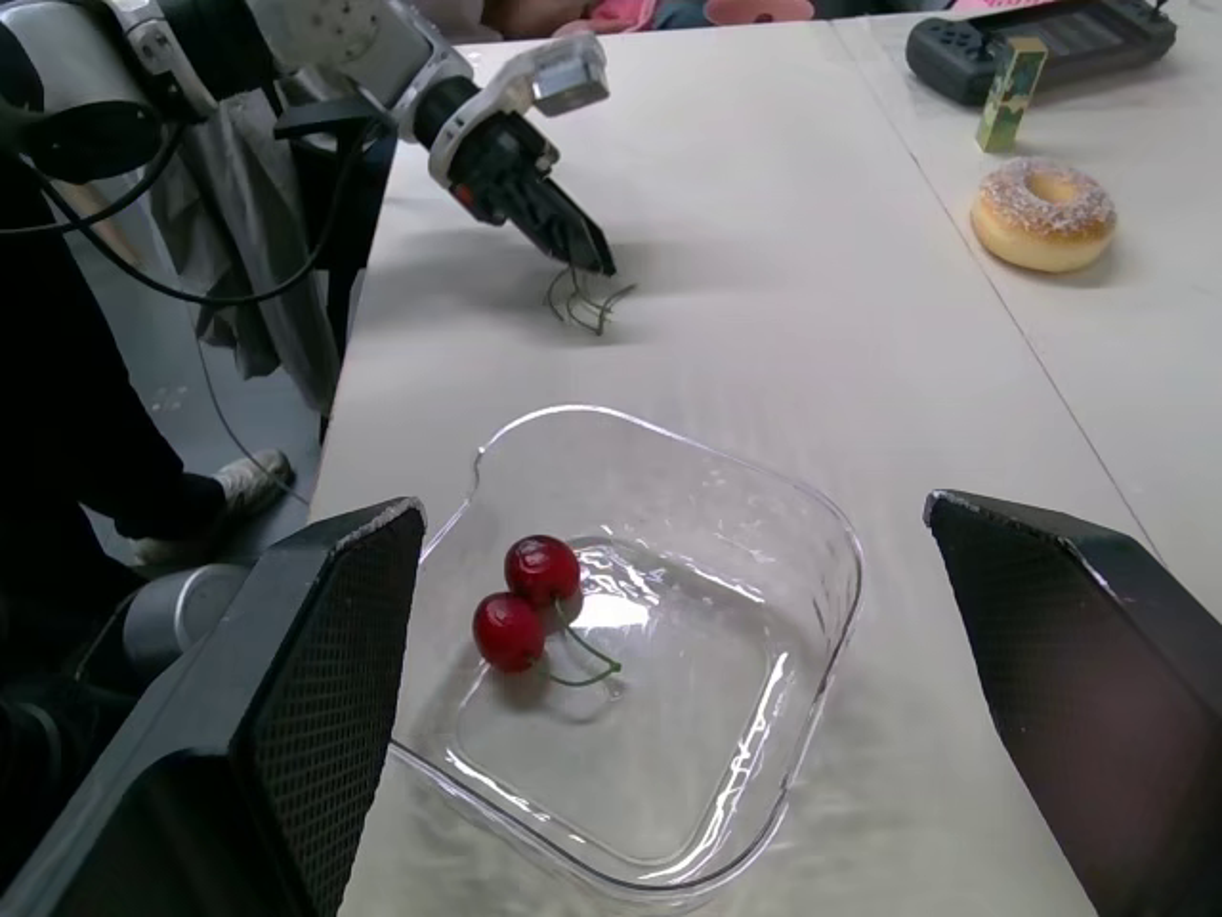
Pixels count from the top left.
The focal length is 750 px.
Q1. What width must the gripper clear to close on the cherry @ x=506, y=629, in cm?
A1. about 2.7 centimetres

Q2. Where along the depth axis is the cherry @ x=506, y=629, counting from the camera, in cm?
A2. about 28.9 centimetres

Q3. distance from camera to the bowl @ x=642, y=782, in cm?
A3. about 27.6 centimetres

